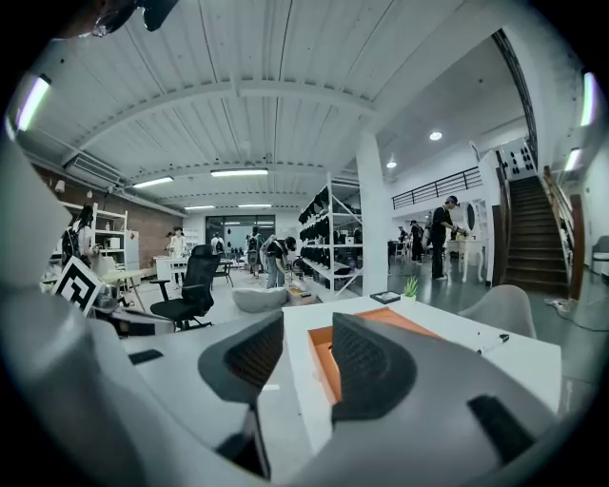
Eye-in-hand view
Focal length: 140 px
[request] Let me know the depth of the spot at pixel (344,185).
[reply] 1.95m.
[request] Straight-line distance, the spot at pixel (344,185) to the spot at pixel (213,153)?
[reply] 2.78m.
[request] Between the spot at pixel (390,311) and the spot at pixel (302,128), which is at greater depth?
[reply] The spot at pixel (302,128).
